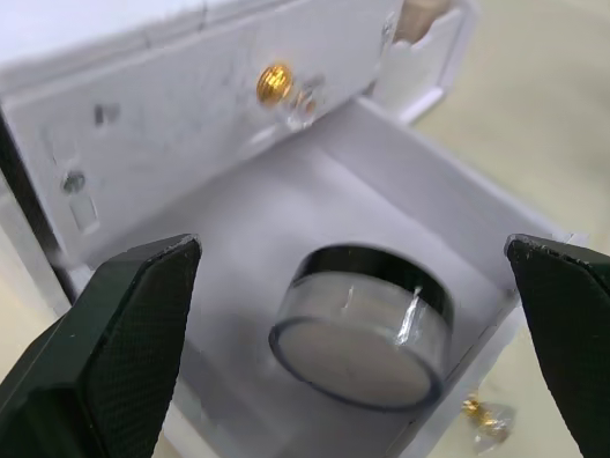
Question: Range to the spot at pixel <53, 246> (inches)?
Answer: About 4.9 inches.

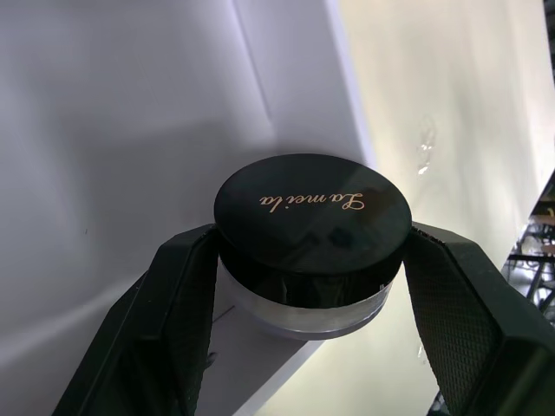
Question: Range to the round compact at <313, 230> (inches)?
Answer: About 3.2 inches.

